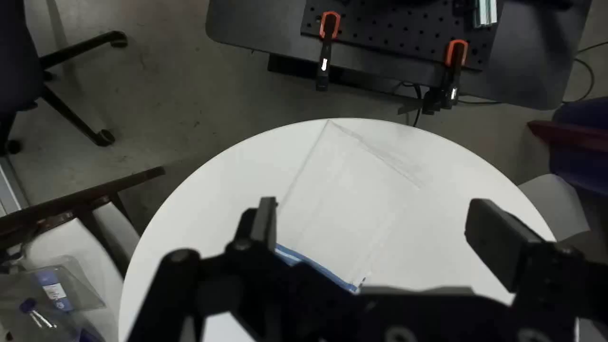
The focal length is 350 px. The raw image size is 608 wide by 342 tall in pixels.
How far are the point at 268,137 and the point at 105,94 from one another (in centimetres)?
111.6

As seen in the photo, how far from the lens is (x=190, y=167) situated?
57.57 inches

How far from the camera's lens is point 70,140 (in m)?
1.474

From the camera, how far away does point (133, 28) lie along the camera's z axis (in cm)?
140.3

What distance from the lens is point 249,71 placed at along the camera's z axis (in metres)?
1.401

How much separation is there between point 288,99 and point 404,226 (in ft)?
2.904

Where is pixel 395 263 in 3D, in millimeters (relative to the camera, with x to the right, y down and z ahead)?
(171, 174, 668)

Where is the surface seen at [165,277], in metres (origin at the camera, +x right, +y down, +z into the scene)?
(-0.039, 0.029, 0.098)

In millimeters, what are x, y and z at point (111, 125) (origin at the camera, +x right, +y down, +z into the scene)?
(-808, -198, 1451)

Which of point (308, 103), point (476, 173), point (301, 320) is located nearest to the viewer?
point (301, 320)

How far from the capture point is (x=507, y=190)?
25.22 inches

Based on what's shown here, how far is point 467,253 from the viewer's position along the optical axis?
0.657 meters

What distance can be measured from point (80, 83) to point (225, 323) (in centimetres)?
126.0

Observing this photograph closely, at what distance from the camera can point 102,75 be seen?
4.692 ft

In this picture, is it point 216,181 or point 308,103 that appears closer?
point 216,181

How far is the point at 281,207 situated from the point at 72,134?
49.34 inches

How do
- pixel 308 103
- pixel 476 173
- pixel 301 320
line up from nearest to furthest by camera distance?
pixel 301 320
pixel 476 173
pixel 308 103

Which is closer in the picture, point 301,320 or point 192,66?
point 301,320

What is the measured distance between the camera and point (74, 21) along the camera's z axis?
141.3 centimetres

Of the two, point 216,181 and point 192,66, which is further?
point 192,66

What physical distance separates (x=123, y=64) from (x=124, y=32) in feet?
0.417

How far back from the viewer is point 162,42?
55.24 inches

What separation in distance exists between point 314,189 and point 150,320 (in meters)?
0.583
